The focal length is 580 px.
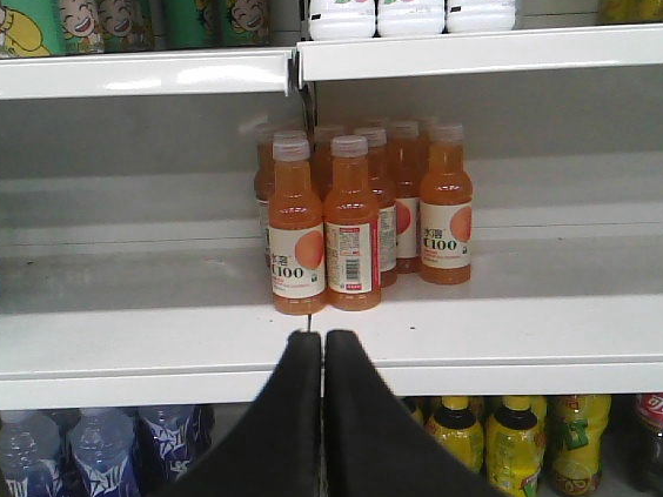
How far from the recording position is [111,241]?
2.889 ft

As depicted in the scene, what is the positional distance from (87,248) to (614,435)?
0.825m

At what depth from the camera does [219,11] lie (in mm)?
708

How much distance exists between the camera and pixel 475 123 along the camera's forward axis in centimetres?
82.9

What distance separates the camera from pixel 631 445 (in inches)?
31.71

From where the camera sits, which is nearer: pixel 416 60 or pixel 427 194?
pixel 416 60

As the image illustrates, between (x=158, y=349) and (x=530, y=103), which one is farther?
(x=530, y=103)

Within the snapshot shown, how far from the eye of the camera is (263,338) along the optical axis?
2.032 ft

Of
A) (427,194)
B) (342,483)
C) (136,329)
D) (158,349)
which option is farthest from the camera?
(427,194)

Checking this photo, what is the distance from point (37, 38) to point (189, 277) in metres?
0.370

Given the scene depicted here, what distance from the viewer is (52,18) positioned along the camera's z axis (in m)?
0.501

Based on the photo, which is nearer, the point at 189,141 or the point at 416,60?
the point at 416,60

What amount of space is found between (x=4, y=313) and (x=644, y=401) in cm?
79.7

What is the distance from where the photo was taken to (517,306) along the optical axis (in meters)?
0.670

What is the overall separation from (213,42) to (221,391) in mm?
441

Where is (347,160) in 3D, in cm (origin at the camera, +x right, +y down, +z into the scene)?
(1.7, -9.5, 62.5)

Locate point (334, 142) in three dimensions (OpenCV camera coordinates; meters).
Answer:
(0.003, -0.114, 0.623)

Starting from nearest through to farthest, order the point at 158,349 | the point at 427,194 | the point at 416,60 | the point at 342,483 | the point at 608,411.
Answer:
the point at 342,483 < the point at 416,60 < the point at 158,349 < the point at 427,194 < the point at 608,411

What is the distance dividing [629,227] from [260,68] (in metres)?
0.648

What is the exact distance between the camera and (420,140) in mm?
728

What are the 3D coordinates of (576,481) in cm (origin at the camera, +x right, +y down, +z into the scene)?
(31.5, 29.9, 77.1)

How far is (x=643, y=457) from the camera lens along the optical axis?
777 millimetres

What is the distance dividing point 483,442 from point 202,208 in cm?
50.0
